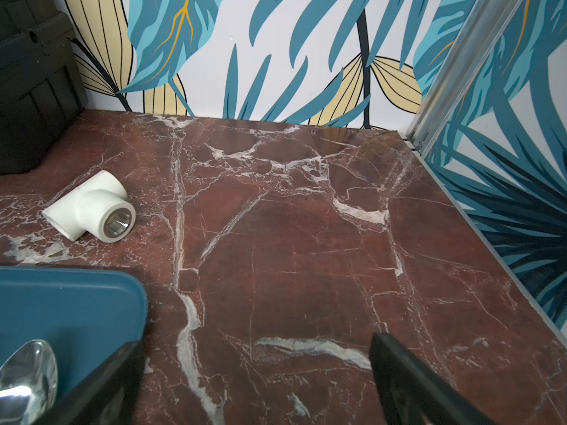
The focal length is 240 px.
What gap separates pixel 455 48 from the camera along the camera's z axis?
39.0cm

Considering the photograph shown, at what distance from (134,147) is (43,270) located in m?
0.186

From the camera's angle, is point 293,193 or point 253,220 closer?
point 253,220

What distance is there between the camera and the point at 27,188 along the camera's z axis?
0.231 m

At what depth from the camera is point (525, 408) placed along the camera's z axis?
186mm

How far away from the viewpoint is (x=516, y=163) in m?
0.333

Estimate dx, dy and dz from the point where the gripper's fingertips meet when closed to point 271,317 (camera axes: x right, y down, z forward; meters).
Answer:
(0.000, 0.029, 0.098)

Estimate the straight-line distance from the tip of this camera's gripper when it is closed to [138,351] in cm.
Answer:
4.6

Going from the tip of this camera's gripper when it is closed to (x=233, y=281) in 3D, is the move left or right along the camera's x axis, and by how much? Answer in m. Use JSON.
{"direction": "left", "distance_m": 0.034}

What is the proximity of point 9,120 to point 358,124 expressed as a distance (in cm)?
49.1

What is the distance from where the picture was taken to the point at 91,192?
0.198 meters

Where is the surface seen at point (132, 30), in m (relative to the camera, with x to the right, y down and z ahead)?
(-0.223, -0.250, 0.324)

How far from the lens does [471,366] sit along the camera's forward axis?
0.198 meters

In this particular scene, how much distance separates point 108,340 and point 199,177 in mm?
182

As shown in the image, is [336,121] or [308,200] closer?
[308,200]

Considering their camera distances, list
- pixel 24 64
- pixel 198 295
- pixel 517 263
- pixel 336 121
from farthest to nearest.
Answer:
1. pixel 336 121
2. pixel 517 263
3. pixel 24 64
4. pixel 198 295

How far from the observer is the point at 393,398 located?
3.44 inches

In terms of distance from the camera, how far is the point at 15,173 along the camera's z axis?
0.237m

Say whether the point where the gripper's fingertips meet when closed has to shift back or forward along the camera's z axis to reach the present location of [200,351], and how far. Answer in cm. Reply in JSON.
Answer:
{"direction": "forward", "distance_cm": 7.2}

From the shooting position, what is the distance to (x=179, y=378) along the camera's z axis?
15.5 cm

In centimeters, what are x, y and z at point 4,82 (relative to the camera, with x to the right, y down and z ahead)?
(-26.8, -11.7, 19.8)

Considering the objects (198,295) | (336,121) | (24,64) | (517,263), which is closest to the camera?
(198,295)

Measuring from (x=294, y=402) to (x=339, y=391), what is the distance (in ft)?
0.106

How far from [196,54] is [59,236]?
0.303m

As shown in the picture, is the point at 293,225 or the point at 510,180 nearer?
the point at 293,225

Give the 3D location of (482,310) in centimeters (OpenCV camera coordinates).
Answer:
(17.3, 8.0, 23.2)

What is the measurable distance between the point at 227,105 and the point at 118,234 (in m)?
0.287
